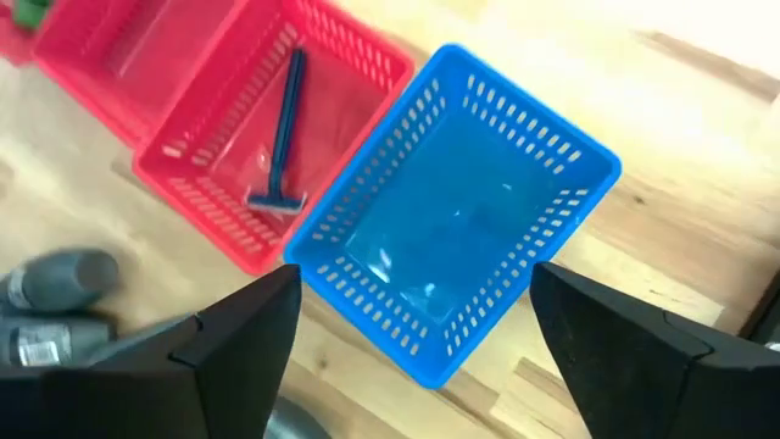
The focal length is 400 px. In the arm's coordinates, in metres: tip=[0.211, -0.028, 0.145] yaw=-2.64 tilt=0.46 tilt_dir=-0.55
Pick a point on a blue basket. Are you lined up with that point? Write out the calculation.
Blue basket: at (451, 231)
Spot straight below the gripper: (462, 257)
Error right in the image ≈ -0.007 m
Error up in the image ≈ 0.016 m
Image right, in the arm's axes = (cos(yaw), sin(yaw)) = (cos(-2.64), sin(-2.64)) = (-0.877, -0.481)
Image up, in the arm's axes = (-sin(yaw), cos(yaw)) = (0.481, -0.877)
Move = error right × image right + error up × image up = -0.007 × (-0.877, -0.481) + 0.016 × (0.481, -0.877) = (0.014, -0.011) m
New position = tip + move = (0.211, -0.028) + (0.014, -0.011) = (0.225, -0.039) m
Length of the move = √(0.014² + (-0.011)²) = 0.018 m
Lined up (within 0.02 m)? 0.018 < 0.02, so yes
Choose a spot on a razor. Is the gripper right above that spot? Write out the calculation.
Razor: at (283, 128)
Spot straight below the gripper: (462, 257)
Error right in the image ≈ -0.118 m
Error up in the image ≈ 0.086 m
Image right, in the arm's axes = (cos(yaw), sin(yaw)) = (cos(-2.64), sin(-2.64)) = (-0.877, -0.481)
Image up, in the arm's axes = (-sin(yaw), cos(yaw)) = (0.481, -0.877)
Move = error right × image right + error up × image up = -0.118 × (-0.877, -0.481) + 0.086 × (0.481, -0.877) = (0.145, -0.019) m
New position = tip + move = (0.211, -0.028) + (0.145, -0.019) = (0.356, -0.047) m
Length of the move = √(0.145² + (-0.019)²) = 0.146 m
Lined up (within 0.02 m)? 0.146 ≥ 0.02, so no
